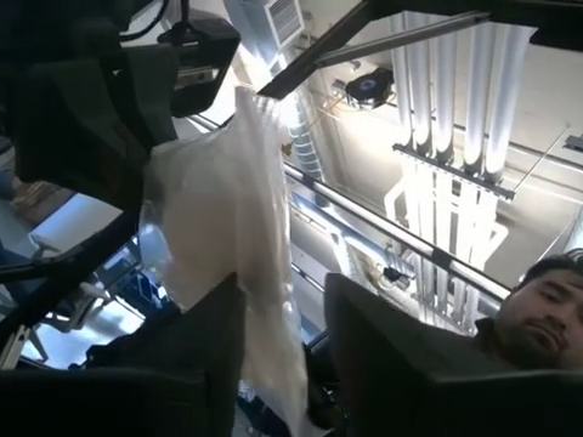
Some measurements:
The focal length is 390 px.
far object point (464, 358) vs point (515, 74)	Point (515, 74)
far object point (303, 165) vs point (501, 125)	Point (303, 165)
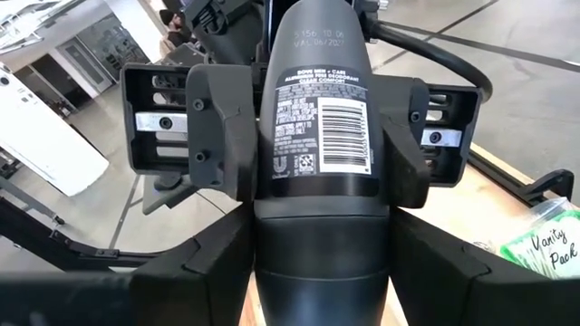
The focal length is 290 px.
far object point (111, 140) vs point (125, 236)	Point (111, 140)
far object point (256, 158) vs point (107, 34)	Point (107, 34)
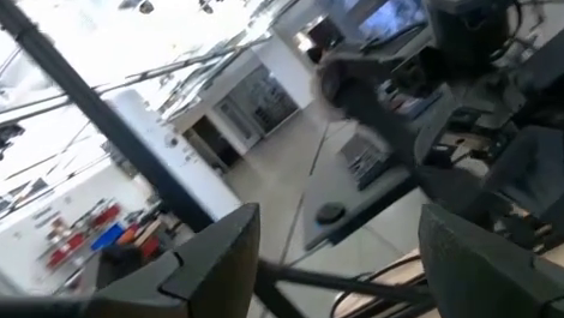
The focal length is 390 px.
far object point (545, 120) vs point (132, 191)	Point (132, 191)
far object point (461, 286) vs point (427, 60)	Point (427, 60)
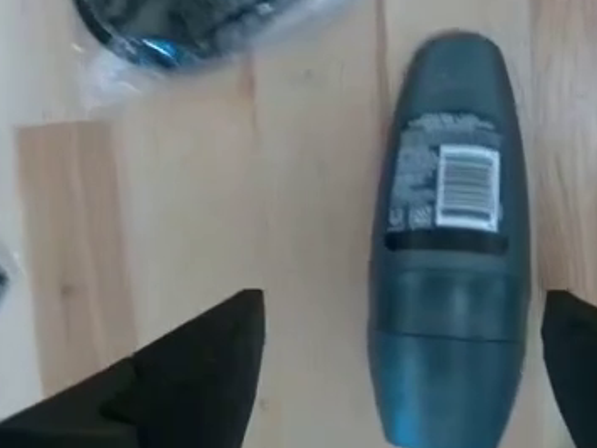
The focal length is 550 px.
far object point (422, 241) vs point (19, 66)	Point (19, 66)
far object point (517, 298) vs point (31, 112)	Point (31, 112)
